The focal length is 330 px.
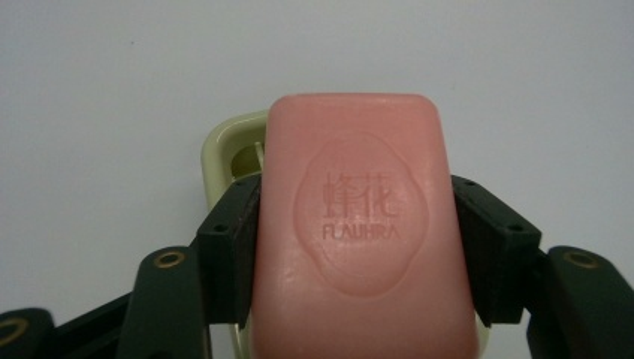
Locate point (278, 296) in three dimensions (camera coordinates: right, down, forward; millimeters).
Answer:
(-9, 26, 72)

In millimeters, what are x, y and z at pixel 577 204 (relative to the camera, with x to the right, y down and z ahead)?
(133, 12, 164)

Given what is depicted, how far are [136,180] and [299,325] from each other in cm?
13.9

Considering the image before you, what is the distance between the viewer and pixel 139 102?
19.5 cm

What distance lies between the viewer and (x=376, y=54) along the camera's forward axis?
21.6 centimetres

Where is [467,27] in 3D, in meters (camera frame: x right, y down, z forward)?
(0.107, -0.108, 0.229)

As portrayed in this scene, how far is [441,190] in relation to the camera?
0.271 feet

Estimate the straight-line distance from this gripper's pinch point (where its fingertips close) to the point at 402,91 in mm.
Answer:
115

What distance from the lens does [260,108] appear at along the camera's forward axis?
0.19m

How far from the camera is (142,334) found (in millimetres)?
49

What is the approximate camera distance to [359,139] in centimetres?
8.7

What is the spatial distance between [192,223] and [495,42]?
227 millimetres

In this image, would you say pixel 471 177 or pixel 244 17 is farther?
pixel 244 17

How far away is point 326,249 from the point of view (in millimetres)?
76

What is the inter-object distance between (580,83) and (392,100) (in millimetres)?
188

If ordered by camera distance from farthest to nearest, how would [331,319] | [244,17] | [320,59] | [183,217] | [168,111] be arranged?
[244,17] > [320,59] > [168,111] > [183,217] > [331,319]

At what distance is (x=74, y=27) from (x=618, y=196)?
353 millimetres

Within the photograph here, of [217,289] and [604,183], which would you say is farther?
[604,183]

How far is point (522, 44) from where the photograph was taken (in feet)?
0.73

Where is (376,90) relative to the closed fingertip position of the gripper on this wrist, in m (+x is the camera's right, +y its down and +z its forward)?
(0.027, -0.063, 0.087)

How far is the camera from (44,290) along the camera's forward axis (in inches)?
5.64

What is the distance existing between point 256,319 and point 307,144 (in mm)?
45

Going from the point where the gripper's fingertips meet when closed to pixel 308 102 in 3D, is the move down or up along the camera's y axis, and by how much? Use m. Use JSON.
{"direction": "up", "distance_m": 0.029}

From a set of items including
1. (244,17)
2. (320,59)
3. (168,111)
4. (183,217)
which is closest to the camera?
(183,217)

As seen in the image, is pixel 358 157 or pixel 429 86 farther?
pixel 429 86

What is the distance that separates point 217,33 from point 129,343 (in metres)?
0.22

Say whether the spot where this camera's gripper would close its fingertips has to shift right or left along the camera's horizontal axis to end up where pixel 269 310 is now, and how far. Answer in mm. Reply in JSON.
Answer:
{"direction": "left", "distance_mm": 20}
